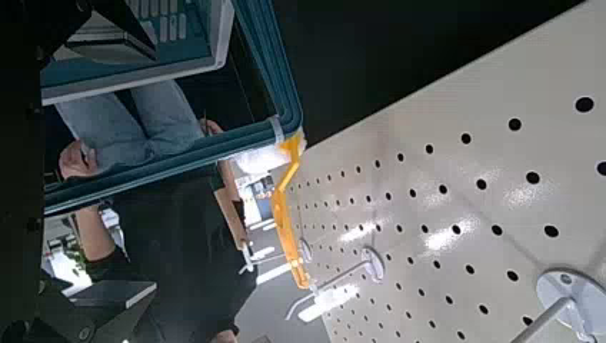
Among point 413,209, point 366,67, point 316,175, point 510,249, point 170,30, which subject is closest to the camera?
point 510,249

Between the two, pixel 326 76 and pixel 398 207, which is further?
pixel 326 76

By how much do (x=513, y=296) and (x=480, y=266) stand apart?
23 millimetres

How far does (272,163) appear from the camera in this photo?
28.1 cm

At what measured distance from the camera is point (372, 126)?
25.4 cm

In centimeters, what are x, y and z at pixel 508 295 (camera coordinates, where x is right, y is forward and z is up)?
(12.5, 18.9, -7.4)

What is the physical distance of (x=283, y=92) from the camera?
0.178 meters

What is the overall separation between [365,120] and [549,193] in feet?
0.460

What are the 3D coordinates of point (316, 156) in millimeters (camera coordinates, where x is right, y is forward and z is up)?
(13, 352, 21)

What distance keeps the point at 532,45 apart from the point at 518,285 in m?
0.133

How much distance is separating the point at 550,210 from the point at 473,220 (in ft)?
0.151

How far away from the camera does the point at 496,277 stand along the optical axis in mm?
193

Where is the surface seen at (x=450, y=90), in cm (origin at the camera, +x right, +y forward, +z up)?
(8.6, 18.2, 5.0)

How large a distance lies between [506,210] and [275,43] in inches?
6.36

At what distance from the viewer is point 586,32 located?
0.124 meters

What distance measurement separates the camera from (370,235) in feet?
0.990

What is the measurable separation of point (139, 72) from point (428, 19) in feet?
0.831

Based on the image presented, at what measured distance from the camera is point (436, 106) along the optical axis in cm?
19.5

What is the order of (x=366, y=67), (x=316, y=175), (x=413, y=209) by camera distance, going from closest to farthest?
(x=413, y=209)
(x=366, y=67)
(x=316, y=175)

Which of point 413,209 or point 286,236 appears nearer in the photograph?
point 413,209

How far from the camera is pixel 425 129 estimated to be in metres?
0.207

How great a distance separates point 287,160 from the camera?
0.278 meters

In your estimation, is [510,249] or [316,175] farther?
[316,175]
